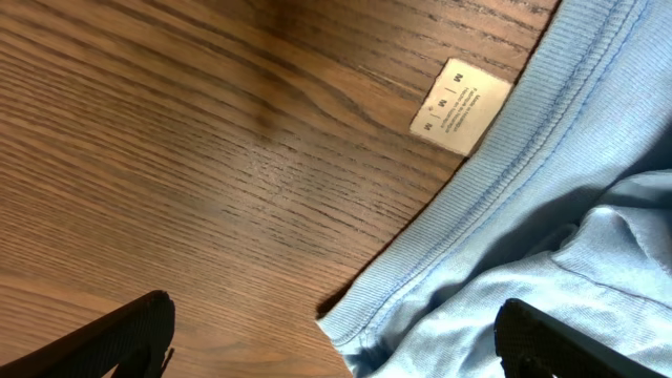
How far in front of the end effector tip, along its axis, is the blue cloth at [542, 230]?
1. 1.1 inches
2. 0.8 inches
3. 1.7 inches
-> 3
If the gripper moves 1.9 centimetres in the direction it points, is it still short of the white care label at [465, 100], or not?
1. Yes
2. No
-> 1
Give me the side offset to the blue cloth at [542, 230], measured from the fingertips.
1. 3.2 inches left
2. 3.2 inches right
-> 2
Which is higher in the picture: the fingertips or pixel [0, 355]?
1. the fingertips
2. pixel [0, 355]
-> 1
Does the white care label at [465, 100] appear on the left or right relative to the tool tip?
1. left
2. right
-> 2
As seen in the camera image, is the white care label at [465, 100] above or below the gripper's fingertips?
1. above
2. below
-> 1
